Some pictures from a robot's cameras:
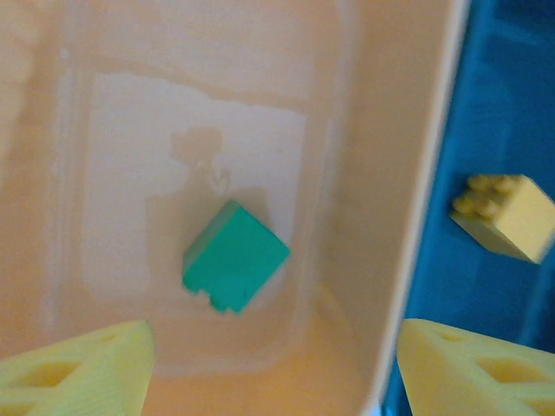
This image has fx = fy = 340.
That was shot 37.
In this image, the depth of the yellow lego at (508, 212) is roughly 6.9 inches.
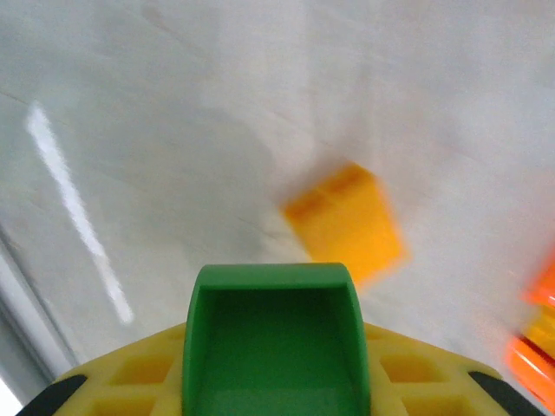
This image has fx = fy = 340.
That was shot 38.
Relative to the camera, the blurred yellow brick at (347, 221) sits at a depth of 4.3 inches.
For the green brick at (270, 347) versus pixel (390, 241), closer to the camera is the green brick at (270, 347).
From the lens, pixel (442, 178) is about 5.3 inches away.
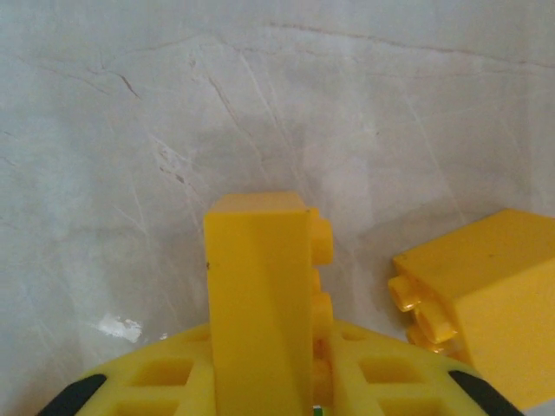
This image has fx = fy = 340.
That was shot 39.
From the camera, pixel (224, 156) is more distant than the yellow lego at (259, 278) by 1.2 inches.
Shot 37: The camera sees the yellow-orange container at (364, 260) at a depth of 6.1 inches.
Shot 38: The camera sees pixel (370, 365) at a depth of 2.6 inches.
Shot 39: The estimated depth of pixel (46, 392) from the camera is 3.9 inches.
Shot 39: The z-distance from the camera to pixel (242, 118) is 3.6 inches.
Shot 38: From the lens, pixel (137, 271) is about 4.4 inches away.
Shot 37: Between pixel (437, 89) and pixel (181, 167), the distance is 4.6 inches.
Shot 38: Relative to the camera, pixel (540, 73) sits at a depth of 5.0 inches.
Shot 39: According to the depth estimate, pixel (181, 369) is 2.8 inches from the camera.
